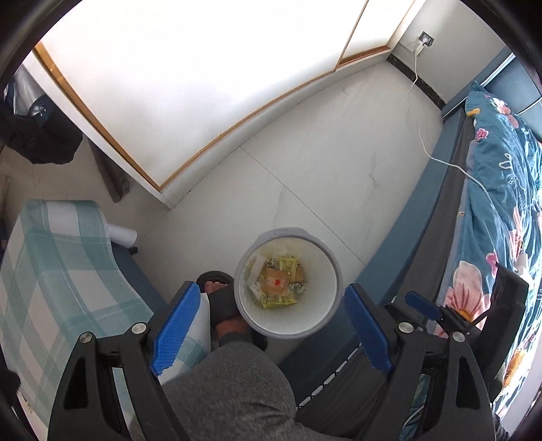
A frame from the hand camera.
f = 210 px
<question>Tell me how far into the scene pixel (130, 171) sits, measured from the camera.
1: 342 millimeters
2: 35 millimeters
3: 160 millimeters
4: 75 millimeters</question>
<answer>1</answer>
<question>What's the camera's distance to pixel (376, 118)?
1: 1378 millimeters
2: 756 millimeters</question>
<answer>2</answer>
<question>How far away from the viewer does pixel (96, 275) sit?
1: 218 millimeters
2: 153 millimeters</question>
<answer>1</answer>
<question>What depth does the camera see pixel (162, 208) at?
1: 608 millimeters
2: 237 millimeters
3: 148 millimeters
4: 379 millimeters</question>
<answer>1</answer>
